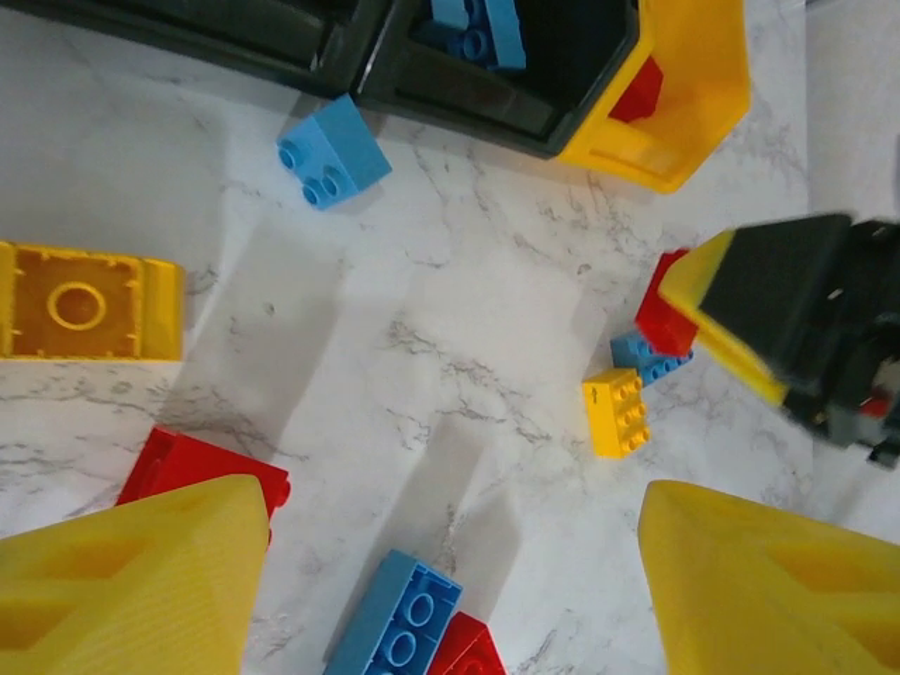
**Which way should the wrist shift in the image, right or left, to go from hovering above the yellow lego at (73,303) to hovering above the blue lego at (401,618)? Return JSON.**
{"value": "right"}

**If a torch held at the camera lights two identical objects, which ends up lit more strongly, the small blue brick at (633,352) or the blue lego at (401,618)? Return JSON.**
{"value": "the blue lego"}

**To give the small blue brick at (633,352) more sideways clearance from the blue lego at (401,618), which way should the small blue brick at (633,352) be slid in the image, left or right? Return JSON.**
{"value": "right"}

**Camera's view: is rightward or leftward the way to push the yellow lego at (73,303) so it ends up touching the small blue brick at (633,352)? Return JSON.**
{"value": "rightward"}

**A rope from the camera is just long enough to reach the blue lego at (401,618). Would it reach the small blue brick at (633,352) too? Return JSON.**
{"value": "no"}

